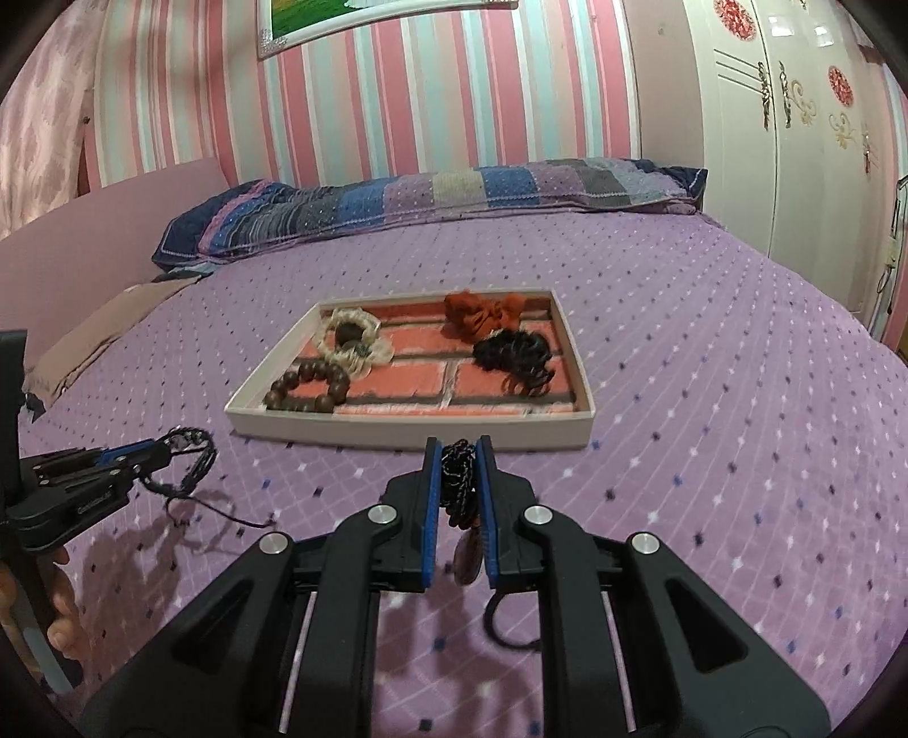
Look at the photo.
I'm wondering whether the cream scrunchie near <373, 349> is less wide than 4.5 centimetres. Yes or no? Answer: No
Please determine how far apart the cream scrunchie near <373, 349> and the orange scrunchie near <474, 316> are. Answer: Around 11.9 centimetres, point to point.
